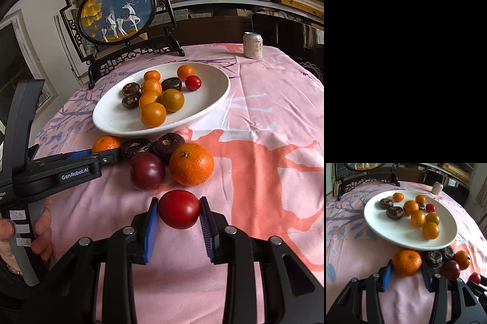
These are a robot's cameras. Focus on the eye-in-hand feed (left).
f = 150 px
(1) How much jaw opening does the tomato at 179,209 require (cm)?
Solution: 3.1 centimetres
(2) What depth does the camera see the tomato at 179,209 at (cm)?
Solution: 10.4 centimetres
